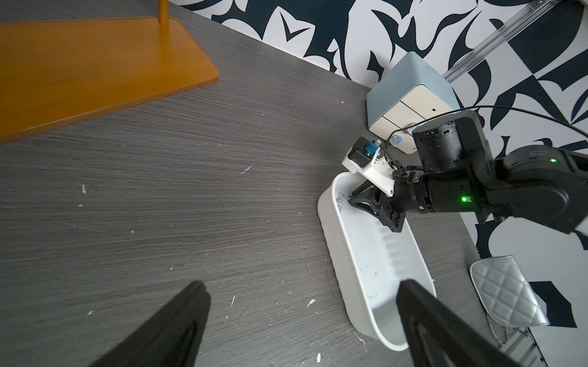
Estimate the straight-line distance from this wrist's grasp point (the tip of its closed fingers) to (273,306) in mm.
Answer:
214

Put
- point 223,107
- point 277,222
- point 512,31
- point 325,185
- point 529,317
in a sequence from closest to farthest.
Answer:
1. point 277,222
2. point 223,107
3. point 325,185
4. point 529,317
5. point 512,31

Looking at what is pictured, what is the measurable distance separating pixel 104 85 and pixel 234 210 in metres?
0.232

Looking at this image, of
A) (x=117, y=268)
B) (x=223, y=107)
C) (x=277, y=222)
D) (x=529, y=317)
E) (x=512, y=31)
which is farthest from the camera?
(x=512, y=31)

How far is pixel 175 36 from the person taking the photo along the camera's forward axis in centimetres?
36.2

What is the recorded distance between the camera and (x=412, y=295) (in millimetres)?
85

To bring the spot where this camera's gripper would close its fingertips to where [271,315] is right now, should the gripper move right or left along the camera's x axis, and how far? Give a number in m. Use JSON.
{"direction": "left", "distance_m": 0.035}

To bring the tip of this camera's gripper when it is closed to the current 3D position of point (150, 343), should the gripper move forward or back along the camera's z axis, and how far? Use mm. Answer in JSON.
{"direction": "back", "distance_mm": 33}

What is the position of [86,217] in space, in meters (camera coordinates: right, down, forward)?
(-0.227, 0.040, 0.220)

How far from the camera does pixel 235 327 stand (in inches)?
9.62

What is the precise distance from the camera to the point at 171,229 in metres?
0.253

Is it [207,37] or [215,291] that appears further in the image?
[207,37]

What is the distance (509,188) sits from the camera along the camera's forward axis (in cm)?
20.9

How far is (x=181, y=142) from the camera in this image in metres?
0.302

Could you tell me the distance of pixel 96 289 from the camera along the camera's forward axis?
203 millimetres

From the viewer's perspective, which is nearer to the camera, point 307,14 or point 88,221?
point 88,221

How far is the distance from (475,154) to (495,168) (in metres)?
0.026

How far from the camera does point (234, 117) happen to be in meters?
0.368

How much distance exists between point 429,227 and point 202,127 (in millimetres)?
563

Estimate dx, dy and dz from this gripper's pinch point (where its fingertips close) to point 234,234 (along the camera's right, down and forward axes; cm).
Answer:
(-8.9, 2.4, 19.1)

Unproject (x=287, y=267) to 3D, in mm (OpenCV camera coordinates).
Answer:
(-16, 125, 304)

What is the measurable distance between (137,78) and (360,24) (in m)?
0.528

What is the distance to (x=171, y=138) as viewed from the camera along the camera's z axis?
29.8cm

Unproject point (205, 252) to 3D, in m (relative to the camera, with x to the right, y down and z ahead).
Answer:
(-0.118, 0.089, 0.261)

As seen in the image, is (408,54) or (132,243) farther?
(408,54)

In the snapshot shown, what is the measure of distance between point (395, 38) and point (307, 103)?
1.188 feet

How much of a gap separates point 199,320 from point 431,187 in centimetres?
28.9
